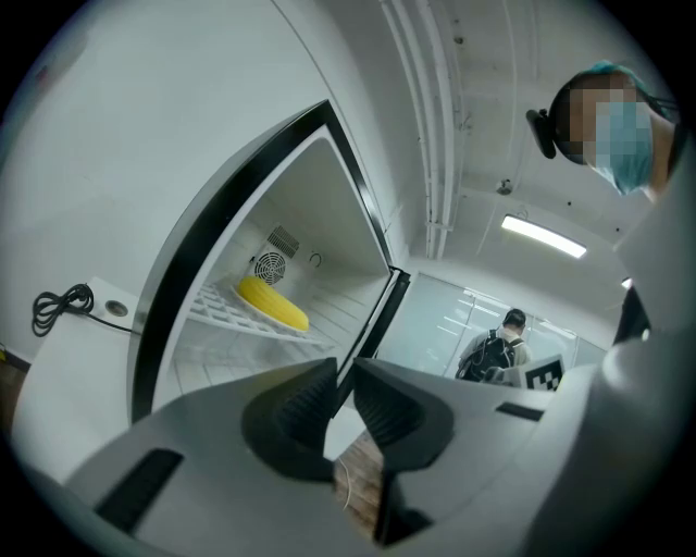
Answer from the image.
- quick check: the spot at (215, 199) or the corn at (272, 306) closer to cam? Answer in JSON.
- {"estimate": "spot at (215, 199)"}
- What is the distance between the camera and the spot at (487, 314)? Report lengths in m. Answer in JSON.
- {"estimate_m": 2.17}
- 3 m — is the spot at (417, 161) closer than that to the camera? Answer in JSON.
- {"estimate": true}
